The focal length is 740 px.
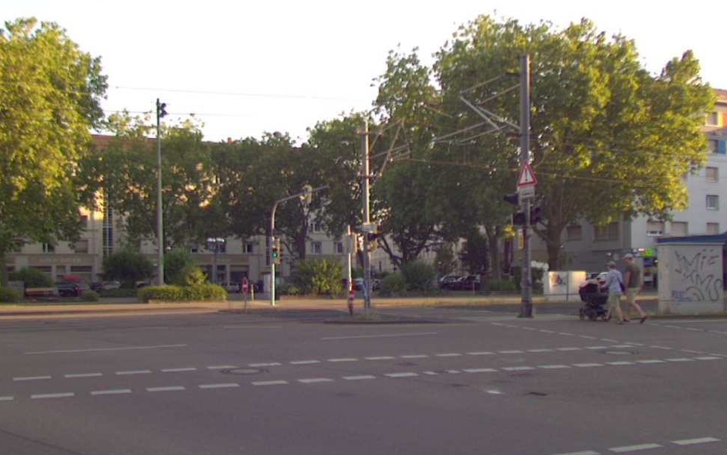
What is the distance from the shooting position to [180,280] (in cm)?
4930

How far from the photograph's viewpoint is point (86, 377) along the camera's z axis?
10.7m

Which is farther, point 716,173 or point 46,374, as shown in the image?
point 716,173

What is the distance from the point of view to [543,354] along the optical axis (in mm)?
13850

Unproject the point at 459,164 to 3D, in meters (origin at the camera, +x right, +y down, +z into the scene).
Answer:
(6.90, -4.44, 55.07)

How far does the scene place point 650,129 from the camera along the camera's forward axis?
167 feet

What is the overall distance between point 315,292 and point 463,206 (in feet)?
45.2

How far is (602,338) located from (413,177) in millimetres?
39129

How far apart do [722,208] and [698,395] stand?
77.9 metres

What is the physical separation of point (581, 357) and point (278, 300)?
110 feet

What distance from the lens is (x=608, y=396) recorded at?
30.3 feet

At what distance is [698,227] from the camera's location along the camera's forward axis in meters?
78.3

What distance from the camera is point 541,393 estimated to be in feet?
30.8

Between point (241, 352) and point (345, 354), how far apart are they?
2.03 m

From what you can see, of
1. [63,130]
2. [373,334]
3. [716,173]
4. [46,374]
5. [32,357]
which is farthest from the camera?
[716,173]

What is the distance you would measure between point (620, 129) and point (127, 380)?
50846mm

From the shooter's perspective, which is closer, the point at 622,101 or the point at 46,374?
the point at 46,374

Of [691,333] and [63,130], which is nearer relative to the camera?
[691,333]

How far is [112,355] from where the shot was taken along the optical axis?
1377cm

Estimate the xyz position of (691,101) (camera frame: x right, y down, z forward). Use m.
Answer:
(22.89, -8.56, 54.43)

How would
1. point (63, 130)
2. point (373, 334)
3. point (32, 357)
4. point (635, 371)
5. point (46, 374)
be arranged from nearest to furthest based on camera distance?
point (46, 374) < point (635, 371) < point (32, 357) < point (373, 334) < point (63, 130)

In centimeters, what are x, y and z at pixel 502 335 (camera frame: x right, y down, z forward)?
(325, 247, 1766)

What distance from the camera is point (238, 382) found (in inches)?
398
